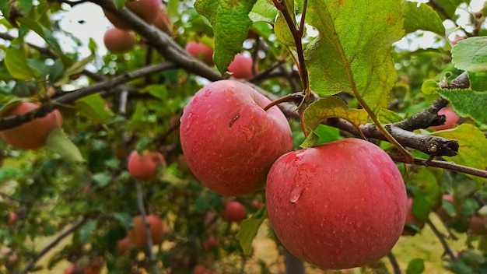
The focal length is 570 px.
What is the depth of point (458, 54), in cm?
34.1
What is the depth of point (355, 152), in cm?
34.0
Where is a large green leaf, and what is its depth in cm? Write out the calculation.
Position in the image: (328, 112)
Endpoints: (304, 122), (364, 110)
Size in pixels = sqrt((364 - 304)^2 + (122 - 110)^2) = 61 px
Actual size ≈ 3.6 cm
Distance from the camera = focal length * actual size / size in pixels = 570 * 3.6 / 61 = 33.6 cm
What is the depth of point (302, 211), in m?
0.329
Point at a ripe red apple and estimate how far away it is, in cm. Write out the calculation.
Position in the image: (337, 202)
Endpoints: (267, 196), (405, 210)
Size in pixels = sqrt((405 - 267)^2 + (210 - 196)^2) = 139 px
Actual size ≈ 8.1 cm
Distance from the camera = focal length * actual size / size in pixels = 570 * 8.1 / 139 = 33.2 cm
